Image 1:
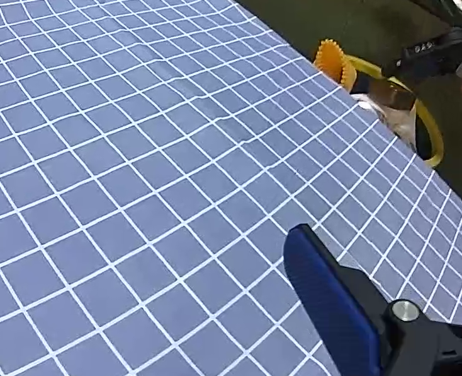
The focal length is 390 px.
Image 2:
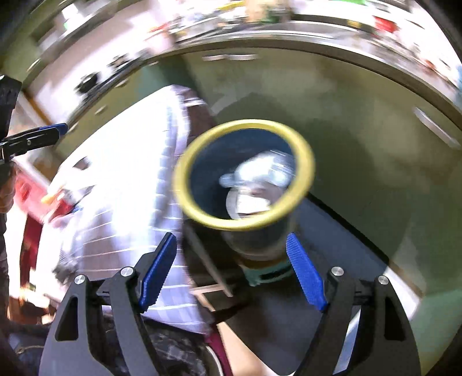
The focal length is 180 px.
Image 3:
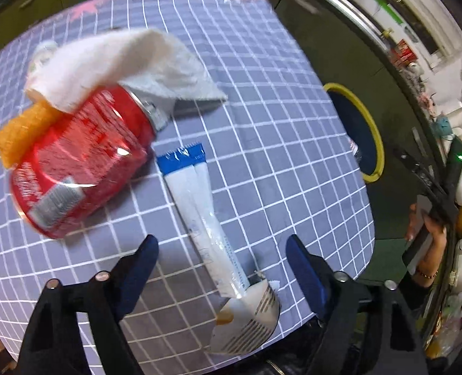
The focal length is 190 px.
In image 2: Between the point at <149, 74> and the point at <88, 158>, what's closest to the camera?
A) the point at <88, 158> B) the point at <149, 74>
A)
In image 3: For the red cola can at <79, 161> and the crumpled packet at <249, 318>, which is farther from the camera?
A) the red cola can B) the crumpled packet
B)
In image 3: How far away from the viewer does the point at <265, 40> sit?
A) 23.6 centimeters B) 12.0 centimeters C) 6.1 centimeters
A)
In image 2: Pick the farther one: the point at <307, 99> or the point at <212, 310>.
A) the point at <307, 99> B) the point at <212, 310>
B)
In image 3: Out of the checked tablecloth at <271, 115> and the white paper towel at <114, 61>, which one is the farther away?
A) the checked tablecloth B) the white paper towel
A)
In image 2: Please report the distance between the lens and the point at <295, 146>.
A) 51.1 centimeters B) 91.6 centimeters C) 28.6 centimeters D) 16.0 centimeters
C)
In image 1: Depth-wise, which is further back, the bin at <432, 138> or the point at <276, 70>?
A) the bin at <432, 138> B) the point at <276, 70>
A)
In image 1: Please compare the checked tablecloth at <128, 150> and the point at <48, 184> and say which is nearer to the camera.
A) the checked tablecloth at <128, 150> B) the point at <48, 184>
B)
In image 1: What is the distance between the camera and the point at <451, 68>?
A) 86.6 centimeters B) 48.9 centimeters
B)
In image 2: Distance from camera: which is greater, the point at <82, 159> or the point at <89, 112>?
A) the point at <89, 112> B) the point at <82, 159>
A)
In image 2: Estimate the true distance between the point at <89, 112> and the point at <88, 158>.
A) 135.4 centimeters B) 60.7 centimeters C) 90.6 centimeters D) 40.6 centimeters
A)
